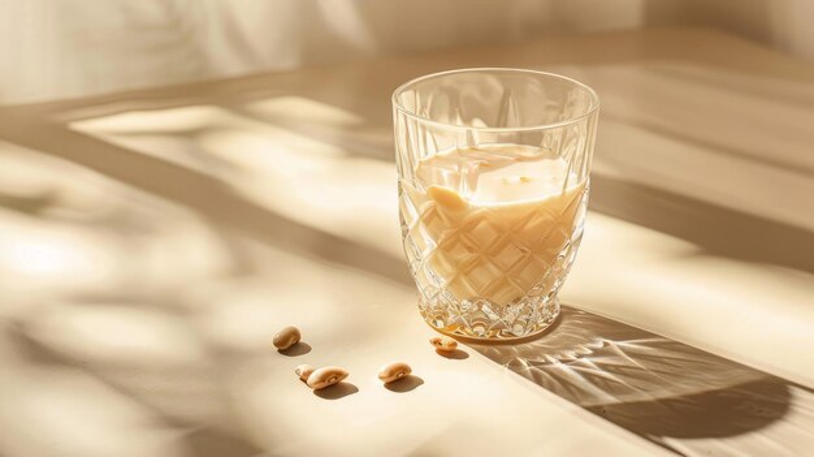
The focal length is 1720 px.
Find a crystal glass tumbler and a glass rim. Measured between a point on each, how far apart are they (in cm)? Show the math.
Crystal glass tumbler: at (492, 193), depth ≈ 68.0 cm
Glass rim: at (496, 69), depth ≈ 74.2 cm
Difference in the image plane ≈ 5.5 cm
Depth difference = 74.2 − 68.0 = 6.2 cm
Distance = √(difference in the image plane² + depth difference²) = √(5.5² + 6.2²) = 8.3 cm
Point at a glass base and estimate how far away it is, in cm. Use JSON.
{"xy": [492, 319], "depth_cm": 69.7}
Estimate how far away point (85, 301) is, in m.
0.741
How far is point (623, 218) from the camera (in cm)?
84.2
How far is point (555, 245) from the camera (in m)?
0.689
